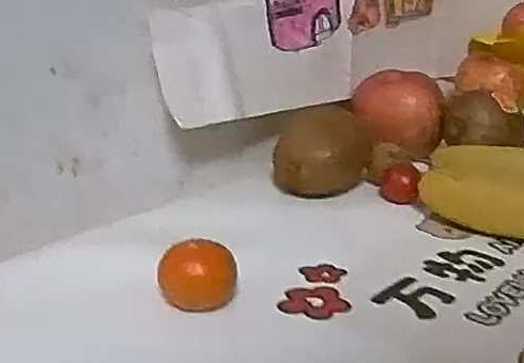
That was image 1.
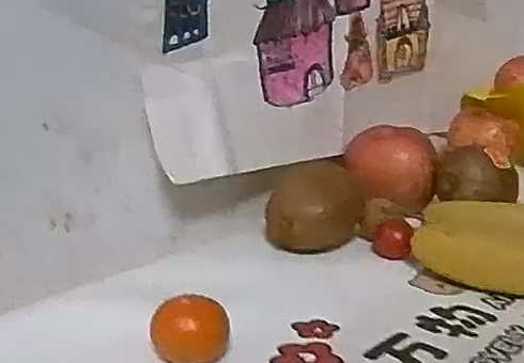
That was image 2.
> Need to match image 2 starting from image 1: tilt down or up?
up
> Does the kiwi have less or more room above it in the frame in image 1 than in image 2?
less
